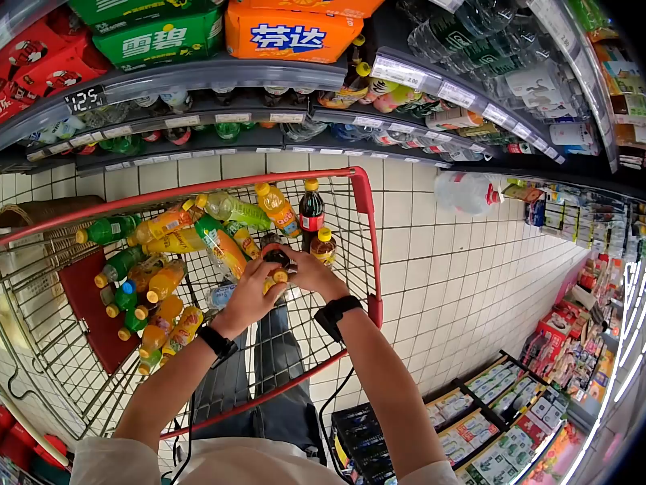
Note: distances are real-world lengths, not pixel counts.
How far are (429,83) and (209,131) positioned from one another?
29.83 inches

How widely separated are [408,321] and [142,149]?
1835 millimetres

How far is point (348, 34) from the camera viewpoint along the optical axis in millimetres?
258

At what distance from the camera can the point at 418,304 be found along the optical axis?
5.276ft

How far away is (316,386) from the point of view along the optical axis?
5.333 ft

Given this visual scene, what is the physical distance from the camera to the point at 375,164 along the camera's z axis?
1.233 metres

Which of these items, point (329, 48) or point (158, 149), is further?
point (158, 149)

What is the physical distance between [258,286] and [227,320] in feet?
0.269

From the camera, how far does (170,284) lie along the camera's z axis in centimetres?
49.7

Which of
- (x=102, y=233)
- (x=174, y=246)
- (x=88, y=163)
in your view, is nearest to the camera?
(x=102, y=233)

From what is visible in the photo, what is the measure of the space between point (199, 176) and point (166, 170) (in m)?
0.177

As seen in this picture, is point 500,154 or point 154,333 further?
point 500,154

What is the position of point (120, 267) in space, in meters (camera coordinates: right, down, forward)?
(-0.461, 0.059, 0.433)

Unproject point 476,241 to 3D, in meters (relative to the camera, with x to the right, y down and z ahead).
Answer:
(1.218, -0.004, 1.711)

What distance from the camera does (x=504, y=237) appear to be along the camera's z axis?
74.69 inches

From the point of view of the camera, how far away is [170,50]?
22.7 centimetres

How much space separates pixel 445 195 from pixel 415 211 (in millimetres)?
214

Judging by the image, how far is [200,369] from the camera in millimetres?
324

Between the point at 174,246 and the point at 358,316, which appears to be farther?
the point at 174,246

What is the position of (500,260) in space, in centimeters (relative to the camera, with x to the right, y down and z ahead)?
(168.1, 17.2, 192.0)

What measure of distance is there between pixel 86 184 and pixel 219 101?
0.915 metres

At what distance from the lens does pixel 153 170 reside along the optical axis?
0.947m

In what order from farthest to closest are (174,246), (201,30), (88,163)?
(88,163)
(174,246)
(201,30)
